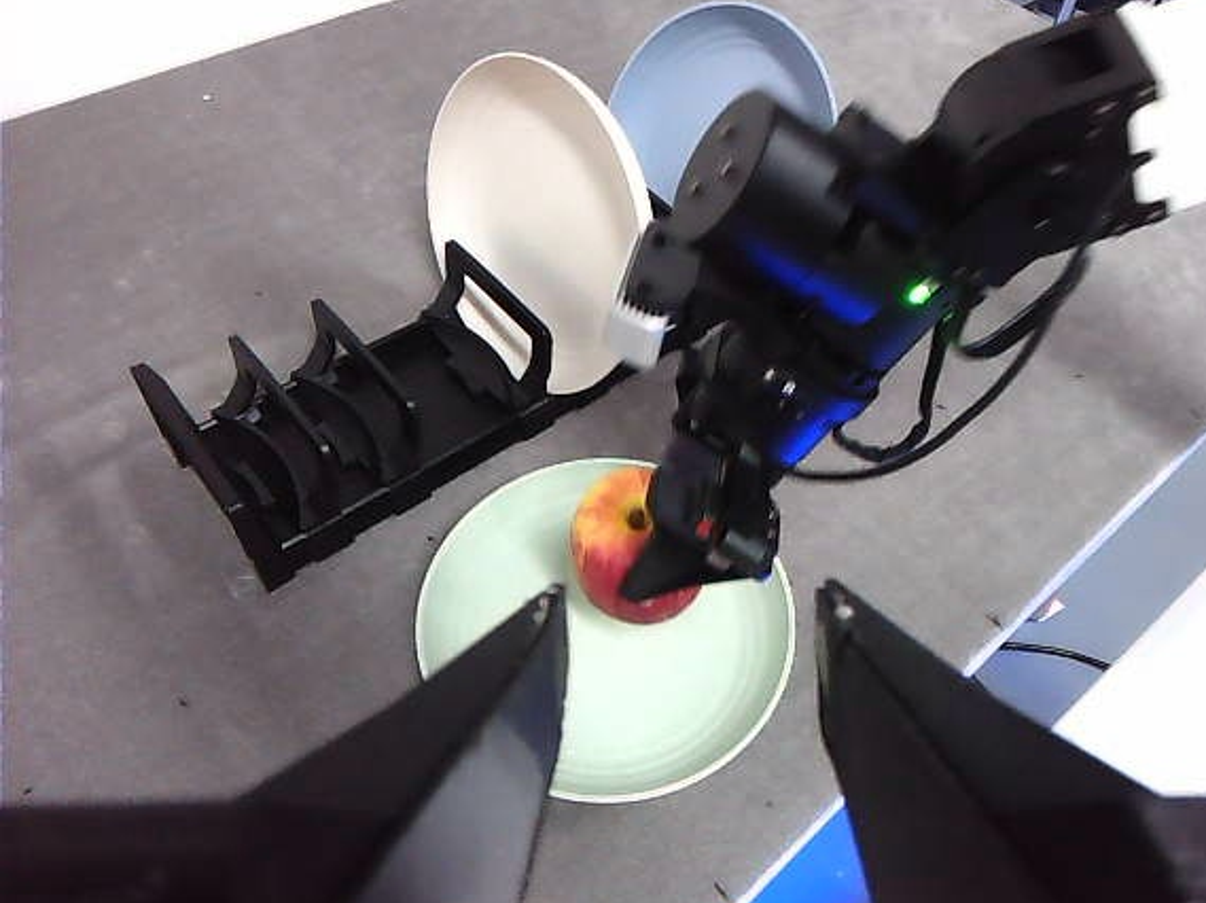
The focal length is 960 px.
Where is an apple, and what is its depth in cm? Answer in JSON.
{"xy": [609, 530], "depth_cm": 48.7}
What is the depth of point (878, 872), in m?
0.105
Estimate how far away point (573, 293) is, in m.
0.592
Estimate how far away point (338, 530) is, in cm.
54.3
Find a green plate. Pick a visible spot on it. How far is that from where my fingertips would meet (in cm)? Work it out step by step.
Where the fingertips would meet: pixel (693, 616), depth ~ 13.3 cm
Green plate: pixel (670, 696), depth ~ 50.6 cm
Ahead = object depth - fingertip depth = 50.6 - 13.3 = 37.3 cm
Right of the fingertips ~ -1.2 cm
Down from the fingertips ~ 11.8 cm
Straight-line distance = sqrt(ahead**2 + right**2 + down**2) = sqrt(37.3**2 + (-1.2)**2 + 11.8**2) = 39.1 cm
